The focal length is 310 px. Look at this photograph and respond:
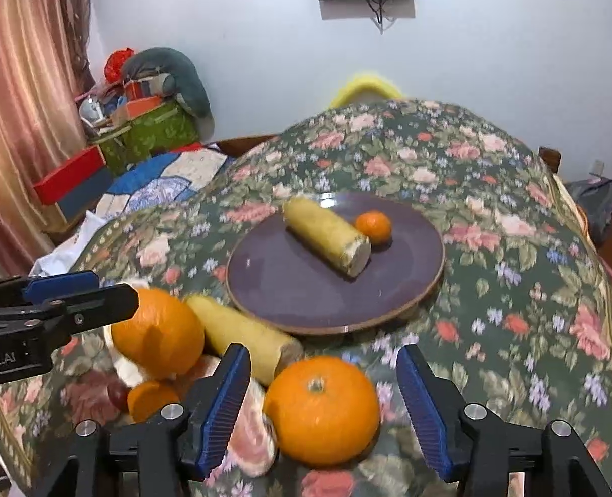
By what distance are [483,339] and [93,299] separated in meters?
0.244

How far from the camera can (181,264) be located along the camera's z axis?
309 millimetres

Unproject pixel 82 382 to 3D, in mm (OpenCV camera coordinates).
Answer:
(-190, 106, 192)

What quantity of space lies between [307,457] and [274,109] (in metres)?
1.627

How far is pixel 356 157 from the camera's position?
0.477m

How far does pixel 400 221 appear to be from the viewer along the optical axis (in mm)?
297

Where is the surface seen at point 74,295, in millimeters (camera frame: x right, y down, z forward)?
(-107, 19, 113)

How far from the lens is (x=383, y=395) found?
17.3 cm

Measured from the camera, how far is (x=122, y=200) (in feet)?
2.860

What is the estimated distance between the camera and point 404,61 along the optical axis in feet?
3.821

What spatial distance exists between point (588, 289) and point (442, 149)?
14.00 inches

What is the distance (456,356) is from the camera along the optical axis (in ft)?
0.600

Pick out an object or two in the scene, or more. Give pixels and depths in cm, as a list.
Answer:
- small mandarin (373,226): 27.0 cm
- dark purple plate (294,295): 25.6 cm
- floral cloth (505,269): 24.5 cm

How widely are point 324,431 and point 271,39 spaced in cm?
160.3

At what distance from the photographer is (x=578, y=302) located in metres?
0.204

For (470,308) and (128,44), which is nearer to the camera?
(470,308)

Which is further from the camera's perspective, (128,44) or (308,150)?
(128,44)

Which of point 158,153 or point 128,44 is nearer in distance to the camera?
point 158,153
